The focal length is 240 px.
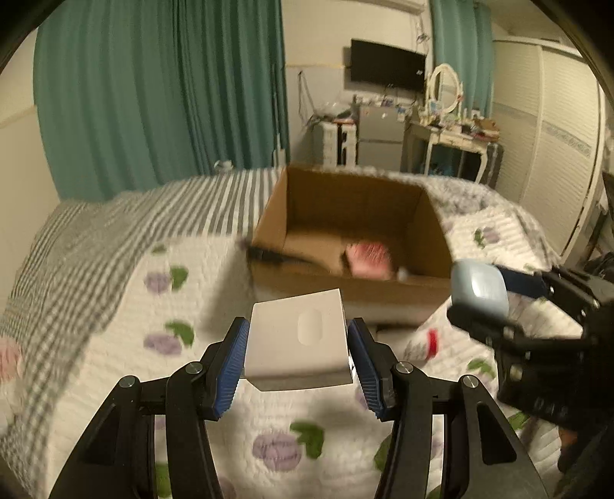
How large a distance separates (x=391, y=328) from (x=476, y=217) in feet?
1.12

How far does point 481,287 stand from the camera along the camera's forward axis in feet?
0.40

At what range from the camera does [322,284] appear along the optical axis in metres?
0.22

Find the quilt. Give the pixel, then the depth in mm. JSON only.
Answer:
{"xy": [114, 345], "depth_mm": 202}

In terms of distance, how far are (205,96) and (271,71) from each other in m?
0.62

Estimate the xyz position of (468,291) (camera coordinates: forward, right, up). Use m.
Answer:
(0.127, 0.114, -0.019)

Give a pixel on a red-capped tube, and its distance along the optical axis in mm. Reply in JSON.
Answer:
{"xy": [426, 343], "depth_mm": 232}

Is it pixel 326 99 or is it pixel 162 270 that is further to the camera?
pixel 326 99

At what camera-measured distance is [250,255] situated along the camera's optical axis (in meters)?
0.21

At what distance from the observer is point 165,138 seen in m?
1.39

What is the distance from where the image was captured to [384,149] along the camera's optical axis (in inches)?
65.50

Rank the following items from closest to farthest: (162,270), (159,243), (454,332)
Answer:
(454,332) < (162,270) < (159,243)

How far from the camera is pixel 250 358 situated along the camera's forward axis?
0.331ft

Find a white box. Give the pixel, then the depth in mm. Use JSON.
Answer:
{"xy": [297, 343], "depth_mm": 99}

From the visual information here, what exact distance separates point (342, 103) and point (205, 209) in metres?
1.70

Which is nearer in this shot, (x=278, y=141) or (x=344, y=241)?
(x=344, y=241)

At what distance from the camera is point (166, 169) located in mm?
1442

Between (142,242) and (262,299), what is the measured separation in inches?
10.02

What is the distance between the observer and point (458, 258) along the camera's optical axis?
350mm

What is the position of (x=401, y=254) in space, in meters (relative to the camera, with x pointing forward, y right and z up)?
(0.352, 0.166, 0.013)
